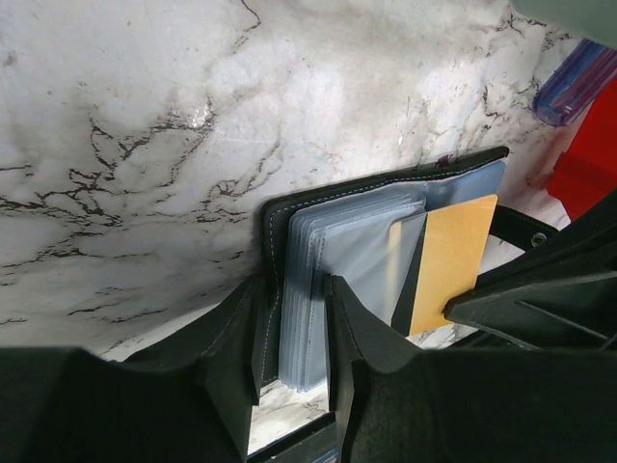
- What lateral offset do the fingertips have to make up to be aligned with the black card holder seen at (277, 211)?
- left 5 mm
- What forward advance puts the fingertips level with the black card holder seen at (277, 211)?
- 10 mm
